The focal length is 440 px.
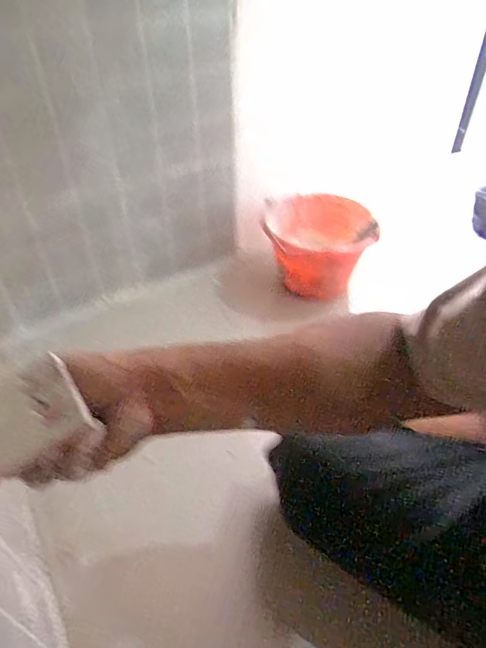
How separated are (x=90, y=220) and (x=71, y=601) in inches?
24.00

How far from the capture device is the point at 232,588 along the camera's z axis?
59.1 centimetres

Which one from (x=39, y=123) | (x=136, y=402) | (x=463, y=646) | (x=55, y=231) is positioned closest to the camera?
(x=136, y=402)

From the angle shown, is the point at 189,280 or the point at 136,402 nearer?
the point at 136,402

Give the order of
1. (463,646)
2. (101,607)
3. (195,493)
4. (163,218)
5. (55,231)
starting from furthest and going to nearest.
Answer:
1. (163,218)
2. (55,231)
3. (195,493)
4. (101,607)
5. (463,646)

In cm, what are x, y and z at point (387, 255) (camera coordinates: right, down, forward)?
(65.2, -31.1, 199.8)

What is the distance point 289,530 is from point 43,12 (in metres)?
0.774

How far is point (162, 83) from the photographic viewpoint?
767 mm

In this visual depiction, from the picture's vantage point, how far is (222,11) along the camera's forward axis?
771 mm

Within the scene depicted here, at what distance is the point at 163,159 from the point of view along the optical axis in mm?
844

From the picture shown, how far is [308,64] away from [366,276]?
1.032 metres

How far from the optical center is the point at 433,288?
2096 mm

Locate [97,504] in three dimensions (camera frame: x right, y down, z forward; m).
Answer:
(-0.196, 0.243, 0.603)

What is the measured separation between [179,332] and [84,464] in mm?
684

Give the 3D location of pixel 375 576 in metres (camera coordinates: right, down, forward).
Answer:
(0.152, 0.290, 0.514)

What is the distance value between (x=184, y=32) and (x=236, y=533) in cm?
78.0

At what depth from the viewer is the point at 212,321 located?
1.002 m

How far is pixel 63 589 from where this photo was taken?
537mm

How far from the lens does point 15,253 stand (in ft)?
2.624

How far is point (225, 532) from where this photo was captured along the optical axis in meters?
0.627

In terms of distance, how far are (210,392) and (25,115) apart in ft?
1.903

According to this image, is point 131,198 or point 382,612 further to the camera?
point 131,198

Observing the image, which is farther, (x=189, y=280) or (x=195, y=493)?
(x=189, y=280)
